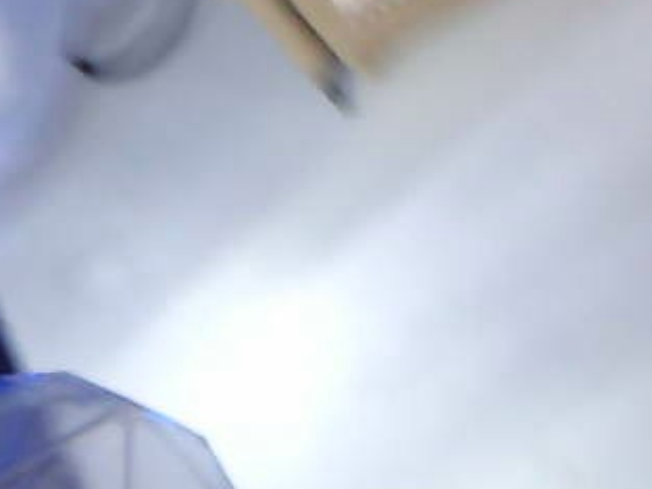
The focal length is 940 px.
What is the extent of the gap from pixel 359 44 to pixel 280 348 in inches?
4.43

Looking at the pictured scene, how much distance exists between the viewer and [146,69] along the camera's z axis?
422mm

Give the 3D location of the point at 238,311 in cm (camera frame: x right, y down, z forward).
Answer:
(-3.3, 2.5, 35.5)

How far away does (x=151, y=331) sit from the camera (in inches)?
14.64

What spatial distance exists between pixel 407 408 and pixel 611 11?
0.491 ft

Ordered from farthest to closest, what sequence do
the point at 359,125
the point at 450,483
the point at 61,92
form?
the point at 61,92
the point at 359,125
the point at 450,483

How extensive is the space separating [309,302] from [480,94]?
9.5 cm

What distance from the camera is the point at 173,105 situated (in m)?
0.41

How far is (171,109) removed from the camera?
0.41 metres

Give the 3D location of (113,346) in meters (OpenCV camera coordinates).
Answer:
(-0.085, 0.041, 0.379)

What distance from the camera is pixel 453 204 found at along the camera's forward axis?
0.33 meters

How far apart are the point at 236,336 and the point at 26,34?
0.20 m

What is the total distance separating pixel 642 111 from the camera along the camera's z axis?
11.96 inches

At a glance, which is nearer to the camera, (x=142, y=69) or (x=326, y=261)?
(x=326, y=261)

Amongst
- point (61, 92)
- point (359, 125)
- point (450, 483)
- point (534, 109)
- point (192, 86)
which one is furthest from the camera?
point (61, 92)

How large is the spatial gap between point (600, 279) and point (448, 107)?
0.09m

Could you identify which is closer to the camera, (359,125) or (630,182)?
(630,182)

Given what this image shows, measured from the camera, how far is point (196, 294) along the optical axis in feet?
1.20

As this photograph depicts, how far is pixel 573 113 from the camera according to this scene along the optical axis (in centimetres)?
31.5

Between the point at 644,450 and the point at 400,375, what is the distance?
0.08 metres

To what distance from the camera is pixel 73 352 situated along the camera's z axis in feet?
1.27

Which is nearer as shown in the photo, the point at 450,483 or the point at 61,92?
the point at 450,483

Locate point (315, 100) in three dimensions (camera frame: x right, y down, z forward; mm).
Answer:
(-4, -55, 371)
